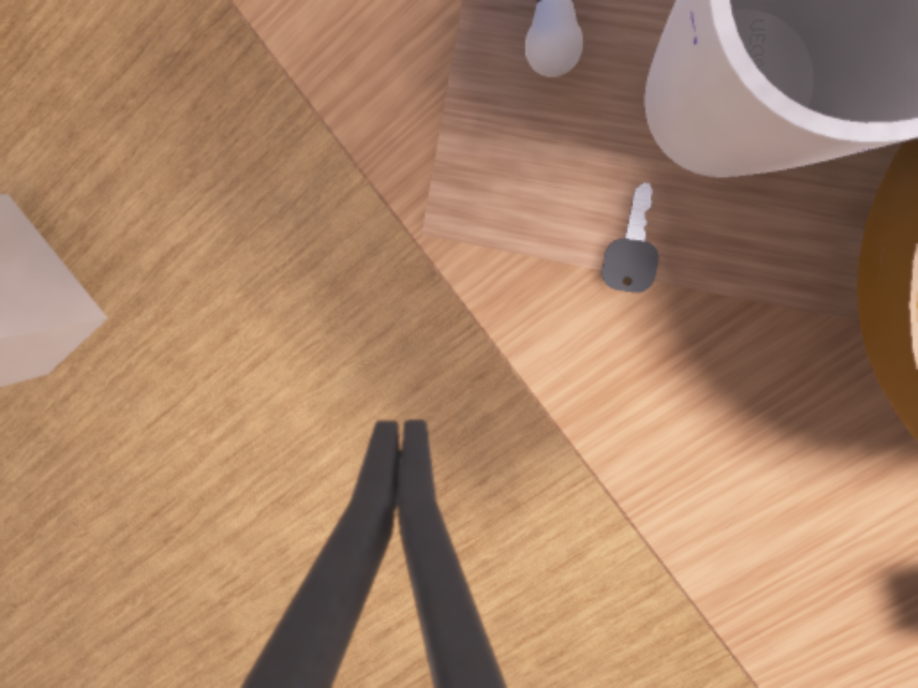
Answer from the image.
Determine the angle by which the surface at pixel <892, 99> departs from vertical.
1 deg.
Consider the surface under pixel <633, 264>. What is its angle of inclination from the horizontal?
0 deg.
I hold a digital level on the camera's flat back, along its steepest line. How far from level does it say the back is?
14 deg.
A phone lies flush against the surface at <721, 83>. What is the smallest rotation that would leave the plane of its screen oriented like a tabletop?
90 deg.
